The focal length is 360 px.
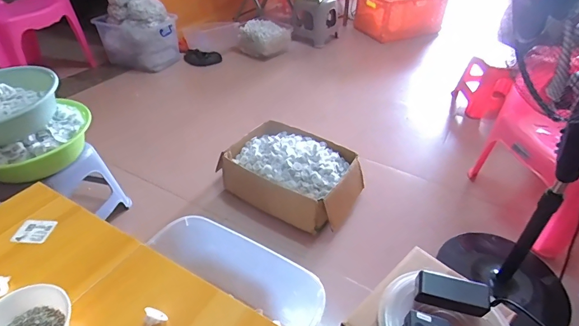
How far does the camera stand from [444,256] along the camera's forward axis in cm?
127.4

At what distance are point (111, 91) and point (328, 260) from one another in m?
1.588

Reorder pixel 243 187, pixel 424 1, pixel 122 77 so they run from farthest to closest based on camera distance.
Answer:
pixel 424 1 > pixel 122 77 > pixel 243 187

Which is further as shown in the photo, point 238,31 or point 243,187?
point 238,31

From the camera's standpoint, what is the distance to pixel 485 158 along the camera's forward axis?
1.269 m

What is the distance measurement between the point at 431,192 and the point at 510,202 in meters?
0.265

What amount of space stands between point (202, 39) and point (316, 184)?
1.379 metres

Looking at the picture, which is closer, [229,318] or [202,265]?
[229,318]

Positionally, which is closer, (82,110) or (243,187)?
(82,110)

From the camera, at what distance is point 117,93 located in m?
2.031

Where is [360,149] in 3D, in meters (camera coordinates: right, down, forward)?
(0.415, -0.077, 2.067)

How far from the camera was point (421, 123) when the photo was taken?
1.843 meters

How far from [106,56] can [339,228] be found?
5.885 feet

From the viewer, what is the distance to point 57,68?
2.079 meters

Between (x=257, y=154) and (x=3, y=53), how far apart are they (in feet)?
4.248

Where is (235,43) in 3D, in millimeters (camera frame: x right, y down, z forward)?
(-319, -703, 2100)

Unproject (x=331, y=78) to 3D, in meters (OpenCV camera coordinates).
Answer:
(0.264, -0.533, 2.247)

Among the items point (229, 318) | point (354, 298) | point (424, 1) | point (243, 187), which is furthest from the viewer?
point (424, 1)

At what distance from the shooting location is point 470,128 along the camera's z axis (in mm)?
1602

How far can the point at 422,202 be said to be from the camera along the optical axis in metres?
1.371

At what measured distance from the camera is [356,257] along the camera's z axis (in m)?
1.188

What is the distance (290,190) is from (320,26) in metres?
1.391

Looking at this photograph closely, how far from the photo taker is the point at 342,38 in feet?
7.522
